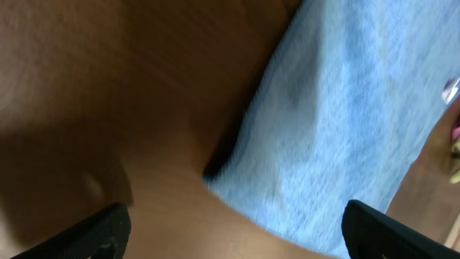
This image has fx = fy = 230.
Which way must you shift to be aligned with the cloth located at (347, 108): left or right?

right

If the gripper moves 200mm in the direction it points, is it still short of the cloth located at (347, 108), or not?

No

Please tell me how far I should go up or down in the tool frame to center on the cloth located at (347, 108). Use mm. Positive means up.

10

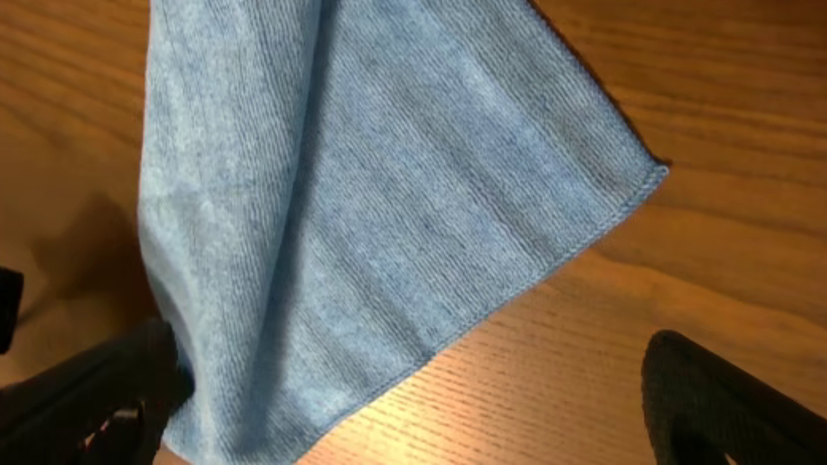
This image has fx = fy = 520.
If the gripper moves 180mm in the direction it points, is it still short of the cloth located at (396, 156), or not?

No

